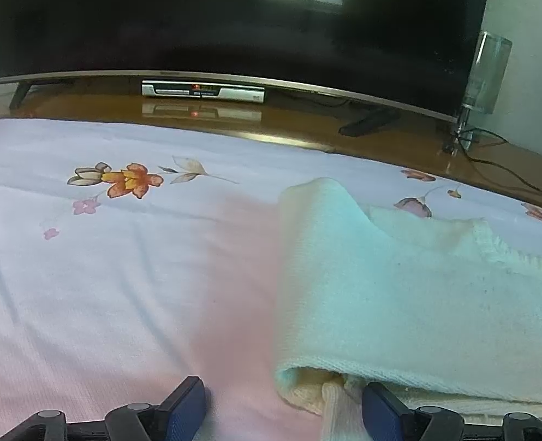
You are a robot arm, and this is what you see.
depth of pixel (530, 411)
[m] About 0.142 meters.
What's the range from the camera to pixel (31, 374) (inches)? About 5.4 inches from the camera.
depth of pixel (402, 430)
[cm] Roughly 9.7 centimeters.
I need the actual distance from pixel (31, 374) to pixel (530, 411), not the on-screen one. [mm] Around 217 millimeters.
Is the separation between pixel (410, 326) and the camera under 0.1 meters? No.
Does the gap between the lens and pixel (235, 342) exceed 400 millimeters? No.
